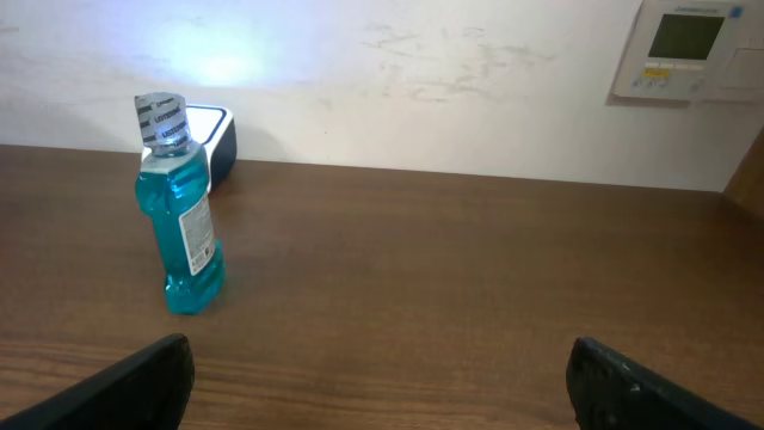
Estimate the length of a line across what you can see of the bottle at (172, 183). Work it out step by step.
True size ≈ 17.8 cm
Endpoints: (157, 93), (194, 314)
Size in pixels = √((194 − 157)² + (314 − 93)²) = 224 px
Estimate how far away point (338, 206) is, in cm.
51.7
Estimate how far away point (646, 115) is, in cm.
58.6
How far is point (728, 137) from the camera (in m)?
0.60
